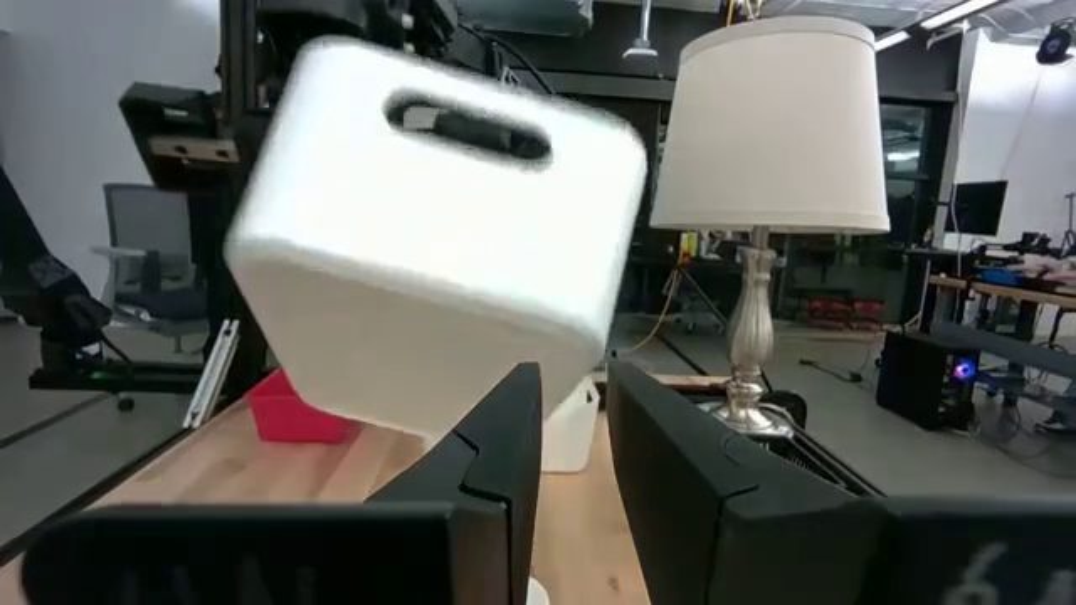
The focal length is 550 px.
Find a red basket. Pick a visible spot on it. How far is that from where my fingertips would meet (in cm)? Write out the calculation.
Where the fingertips would meet: pixel (587, 395), depth ~ 10.9 cm
Red basket: pixel (290, 420), depth ~ 61.9 cm
Forward = object depth - fingertip depth = 61.9 - 10.9 = 51.0 cm
Right of the fingertips ~ -28.6 cm
Down from the fingertips ~ 11.6 cm
Distance = sqrt(forward**2 + right**2 + down**2) = sqrt(51.0**2 + (-28.6)**2 + 11.6**2) = 59.6 cm
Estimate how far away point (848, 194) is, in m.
0.532
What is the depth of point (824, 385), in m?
3.962
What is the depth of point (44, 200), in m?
3.491
